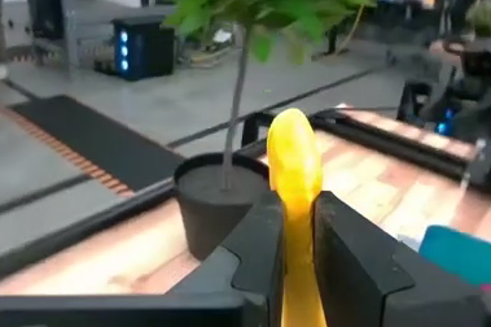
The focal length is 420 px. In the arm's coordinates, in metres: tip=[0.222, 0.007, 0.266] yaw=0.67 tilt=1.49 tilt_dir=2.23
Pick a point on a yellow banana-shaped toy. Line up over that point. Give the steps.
Yellow banana-shaped toy: at (294, 213)
Spot straight below the gripper: (295, 210)
Offset right in the picture ≈ -0.001 m
Offset up in the picture ≈ -0.008 m
Picture right, in the arm's axes = (cos(yaw), sin(yaw)) = (cos(0.67), sin(0.67)) = (0.784, 0.621)
Picture up, in the arm's axes = (-sin(yaw), cos(yaw)) = (-0.621, 0.784)
Move = offset right · picture right + offset up · picture up = -0.001 · (0.784, 0.621) + (-0.008) · (-0.621, 0.784) = (0.004, -0.007) m
Goal = tip + move = (0.222, 0.007) + (0.004, -0.007) = (0.226, 0.000) m
Length of the move = √(0.004² + (-0.007)²) = 0.008 m
Lined up before moving (within 0.02 m)? 0.008 < 0.02, so yes
